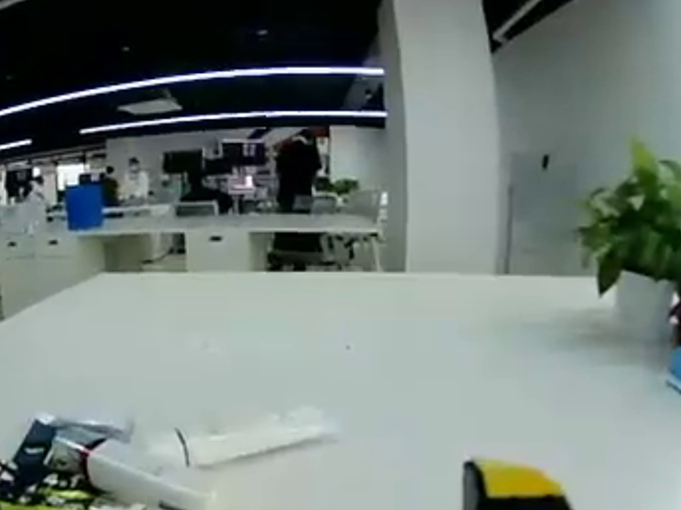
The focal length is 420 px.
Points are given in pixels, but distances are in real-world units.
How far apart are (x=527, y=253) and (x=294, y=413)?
3209 mm

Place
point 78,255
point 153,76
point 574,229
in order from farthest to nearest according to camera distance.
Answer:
point 153,76, point 574,229, point 78,255

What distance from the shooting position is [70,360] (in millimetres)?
519

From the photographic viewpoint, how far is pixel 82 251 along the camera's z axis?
242.9 cm

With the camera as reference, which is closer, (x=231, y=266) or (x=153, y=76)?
(x=231, y=266)

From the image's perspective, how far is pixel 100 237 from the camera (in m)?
2.658

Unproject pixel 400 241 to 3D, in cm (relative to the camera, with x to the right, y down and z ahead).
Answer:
(42.5, -10.0, 293.6)

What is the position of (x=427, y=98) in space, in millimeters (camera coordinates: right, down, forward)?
(631, -1040, 2636)

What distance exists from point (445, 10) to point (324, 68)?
7.358 feet

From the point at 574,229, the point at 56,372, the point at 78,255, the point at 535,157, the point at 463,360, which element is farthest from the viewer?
the point at 535,157

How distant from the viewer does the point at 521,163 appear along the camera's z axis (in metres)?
3.213

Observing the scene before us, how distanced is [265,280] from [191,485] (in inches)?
33.35

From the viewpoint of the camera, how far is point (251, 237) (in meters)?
2.494

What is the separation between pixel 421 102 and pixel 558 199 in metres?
1.221

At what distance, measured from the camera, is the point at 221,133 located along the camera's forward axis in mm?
4888

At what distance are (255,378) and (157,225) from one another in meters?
2.553

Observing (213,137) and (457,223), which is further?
(213,137)

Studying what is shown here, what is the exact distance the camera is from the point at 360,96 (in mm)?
5165

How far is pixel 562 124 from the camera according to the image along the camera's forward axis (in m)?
2.651

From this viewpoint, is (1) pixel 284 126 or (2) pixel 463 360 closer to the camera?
(2) pixel 463 360

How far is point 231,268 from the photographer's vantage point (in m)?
2.444

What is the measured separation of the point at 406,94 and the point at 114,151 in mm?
3859

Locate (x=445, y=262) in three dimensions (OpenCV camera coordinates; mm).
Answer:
(749, 46, 2883)
